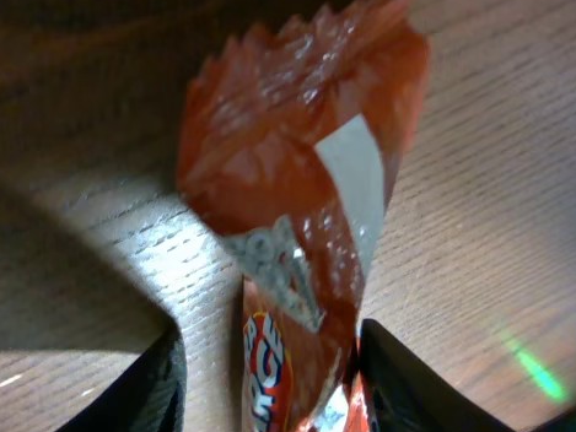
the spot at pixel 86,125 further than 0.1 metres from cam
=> no
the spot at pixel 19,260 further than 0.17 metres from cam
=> no
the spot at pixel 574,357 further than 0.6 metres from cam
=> no
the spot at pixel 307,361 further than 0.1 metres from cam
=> no
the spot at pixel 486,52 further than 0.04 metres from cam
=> yes
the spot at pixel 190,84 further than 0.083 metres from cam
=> no
